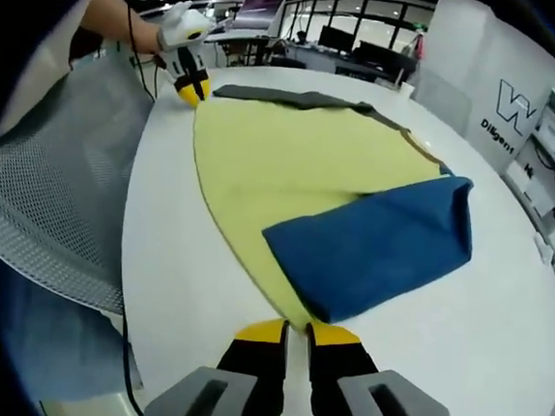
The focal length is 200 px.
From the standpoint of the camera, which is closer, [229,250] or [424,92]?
[229,250]

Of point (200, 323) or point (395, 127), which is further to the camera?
point (395, 127)

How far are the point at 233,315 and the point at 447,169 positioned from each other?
424mm

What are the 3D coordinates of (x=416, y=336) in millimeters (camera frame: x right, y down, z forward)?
(107, 98, 109)

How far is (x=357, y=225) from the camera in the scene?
0.558 ft

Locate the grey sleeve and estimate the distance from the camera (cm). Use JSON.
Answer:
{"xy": [292, 99], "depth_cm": 35.7}

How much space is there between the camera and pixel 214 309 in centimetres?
11.6

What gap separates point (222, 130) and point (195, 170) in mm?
89

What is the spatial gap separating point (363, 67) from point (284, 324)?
2.588 metres

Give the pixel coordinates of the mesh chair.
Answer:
(60, 198)

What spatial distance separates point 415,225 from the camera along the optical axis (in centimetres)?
17.7

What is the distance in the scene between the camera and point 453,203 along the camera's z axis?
0.192m

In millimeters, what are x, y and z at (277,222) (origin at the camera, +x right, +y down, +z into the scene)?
(0, 11, 167)

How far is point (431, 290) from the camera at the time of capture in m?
0.137

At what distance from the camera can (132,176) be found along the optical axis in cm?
19.2

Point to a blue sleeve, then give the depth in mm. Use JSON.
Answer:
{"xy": [379, 242], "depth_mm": 160}

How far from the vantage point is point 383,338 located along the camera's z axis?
0.110m

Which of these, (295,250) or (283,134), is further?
(283,134)

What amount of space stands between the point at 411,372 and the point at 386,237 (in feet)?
0.396

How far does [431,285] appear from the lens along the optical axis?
14.0 centimetres
